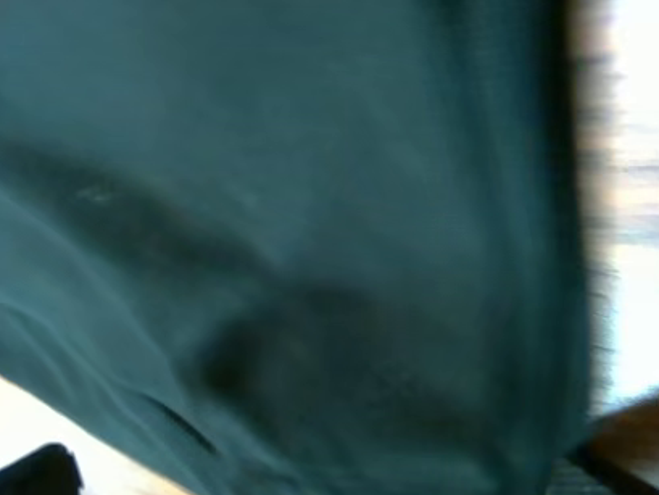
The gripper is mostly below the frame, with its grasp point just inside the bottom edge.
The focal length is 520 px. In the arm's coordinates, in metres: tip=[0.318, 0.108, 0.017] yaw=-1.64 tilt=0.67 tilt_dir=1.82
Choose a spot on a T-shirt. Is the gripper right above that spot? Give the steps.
T-shirt: at (213, 200)
Going straight down, the gripper lands at: (384, 391)
Offset right in the picture ≈ -0.045 m
Offset up in the picture ≈ 0.032 m
Picture right, in the arm's axes = (cos(yaw), sin(yaw)) = (cos(-1.64), sin(-1.64)) = (-0.069, -0.998)
Picture up, in the arm's axes = (-sin(yaw), cos(yaw)) = (0.998, -0.069)
Move = offset right * picture right + offset up * picture up = -0.045 * (-0.069, -0.998) + 0.032 * (0.998, -0.069) = (0.035, 0.043) m
Target = tip + move = (0.318, 0.108) + (0.035, 0.043) = (0.353, 0.151) m
Distance to move = sqrt(0.035^2 + 0.043^2) = 0.055 m
Lined up (within 0.02 m)? 0.055 >= 0.02, so no
